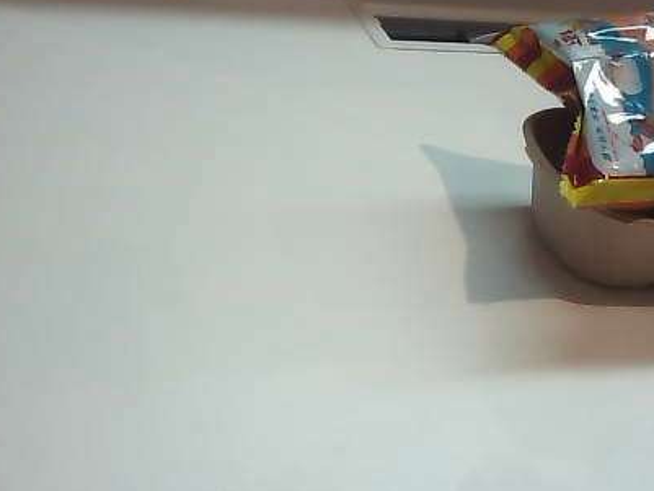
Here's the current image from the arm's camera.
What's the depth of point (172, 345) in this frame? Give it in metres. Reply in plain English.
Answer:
Point (172, 345) sits 0.289 meters from the camera.
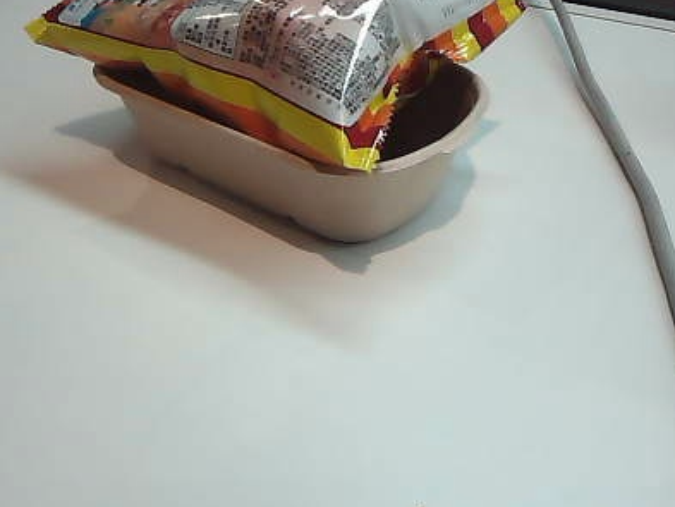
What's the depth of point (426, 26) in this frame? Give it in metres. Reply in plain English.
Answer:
Point (426, 26) sits 0.321 meters from the camera.
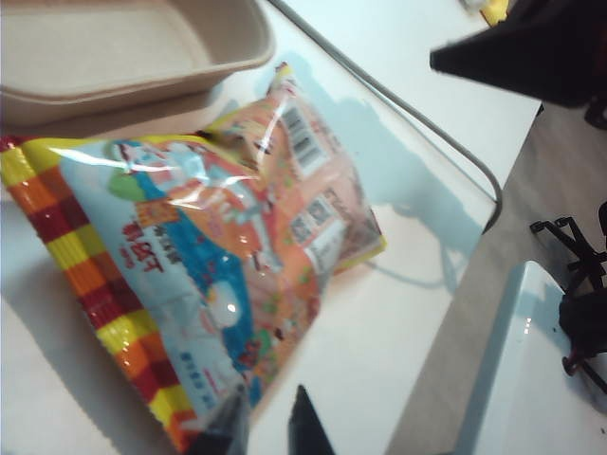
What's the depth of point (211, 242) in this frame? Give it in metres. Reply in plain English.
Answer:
Point (211, 242) sits 0.165 meters from the camera.
